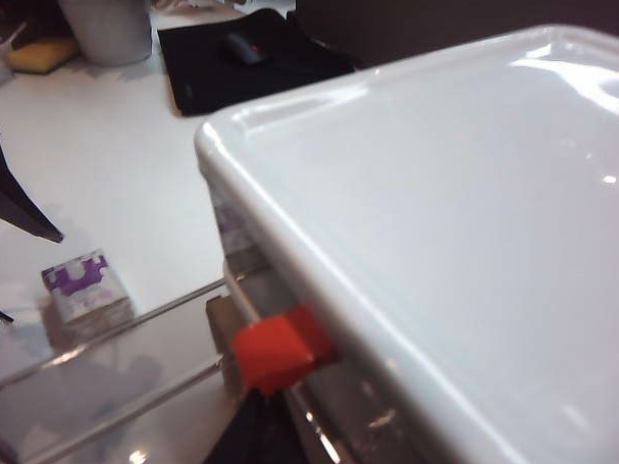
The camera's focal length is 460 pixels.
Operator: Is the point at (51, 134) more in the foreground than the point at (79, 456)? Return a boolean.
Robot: false
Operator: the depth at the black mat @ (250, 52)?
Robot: Roughly 762 mm from the viewpoint.
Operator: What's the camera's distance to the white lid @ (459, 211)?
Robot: The white lid @ (459, 211) sits about 102 mm away.
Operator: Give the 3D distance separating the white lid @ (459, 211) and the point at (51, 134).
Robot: Around 682 mm, point to point.
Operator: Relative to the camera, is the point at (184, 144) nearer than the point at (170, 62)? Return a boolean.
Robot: true
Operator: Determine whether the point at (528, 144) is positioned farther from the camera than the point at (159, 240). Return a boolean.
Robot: false
